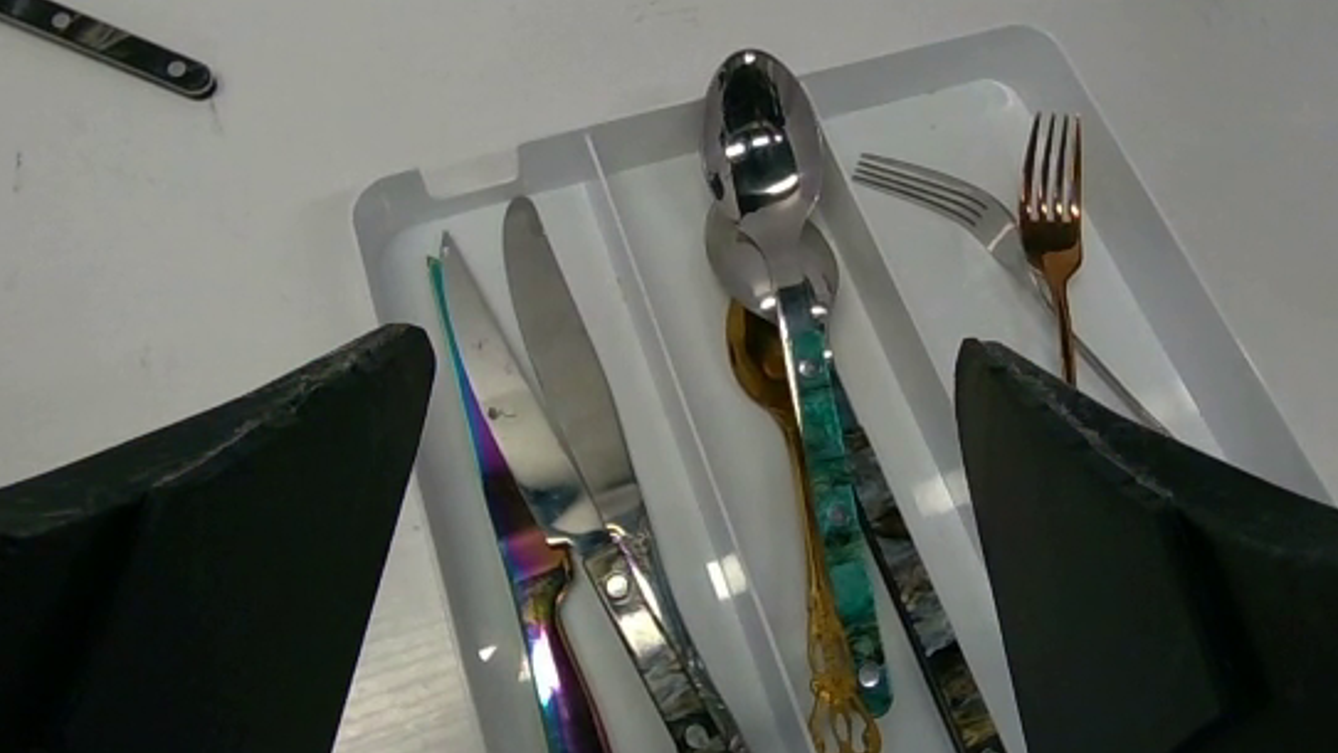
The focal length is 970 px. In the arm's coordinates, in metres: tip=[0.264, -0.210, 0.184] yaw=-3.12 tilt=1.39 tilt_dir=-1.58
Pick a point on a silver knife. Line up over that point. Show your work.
Silver knife: pixel (559, 497)
Going straight down, the gripper lands at: (620, 561)
Gap right in the picture ≈ -0.020 m
Gap up in the picture ≈ 0.018 m
Picture right, in the arm's axes = (cos(yaw), sin(yaw)) = (cos(-3.12), sin(-3.12)) = (-1.000, -0.022)
Picture up, in the arm's axes = (-sin(yaw), cos(yaw)) = (0.022, -1.000)
Move = gap right · picture right + gap up · picture up = -0.020 · (-1.000, -0.022) + 0.018 · (0.022, -1.000) = (0.020, -0.018) m
New position = tip + move = (0.264, -0.210) + (0.020, -0.018) = (0.284, -0.228) m
Length of the move = √(0.020² + (-0.018)²) = 0.027 m
Lined up before the move (within 0.02 m)? 0.027 ≥ 0.02, so no
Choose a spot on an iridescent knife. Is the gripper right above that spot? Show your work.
Iridescent knife: pixel (536, 566)
Going straight down, the gripper lands at: (620, 561)
Gap right in the picture ≈ -0.024 m
Gap up in the picture ≈ -0.002 m
Picture right, in the arm's axes = (cos(yaw), sin(yaw)) = (cos(-3.12), sin(-3.12)) = (-1.000, -0.022)
Picture up, in the arm's axes = (-sin(yaw), cos(yaw)) = (0.022, -1.000)
Move = gap right · picture right + gap up · picture up = -0.024 · (-1.000, -0.022) + (-0.002) · (0.022, -1.000) = (0.024, 0.003) m
New position = tip + move = (0.264, -0.210) + (0.024, 0.003) = (0.288, -0.207) m
Length of the move = √(0.024² + 0.003²) = 0.024 m
Lined up (within 0.02 m)? 0.024 ≥ 0.02, so no
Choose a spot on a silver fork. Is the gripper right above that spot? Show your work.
Silver fork: pixel (926, 188)
Going straight down, the gripper lands at: (620, 561)
Gap right in the picture ≈ 0.106 m
Gap up in the picture ≈ 0.138 m
Picture right, in the arm's axes = (cos(yaw), sin(yaw)) = (cos(-3.12), sin(-3.12)) = (-1.000, -0.022)
Picture up, in the arm's axes = (-sin(yaw), cos(yaw)) = (0.022, -1.000)
Move = gap right · picture right + gap up · picture up = 0.106 · (-1.000, -0.022) + 0.138 · (0.022, -1.000) = (-0.103, -0.140) m
New position = tip + move = (0.264, -0.210) + (-0.103, -0.140) = (0.161, -0.350) m
Length of the move = √((-0.103)² + (-0.140)²) = 0.174 m
Lined up (within 0.02 m)? 0.174 ≥ 0.02, so no
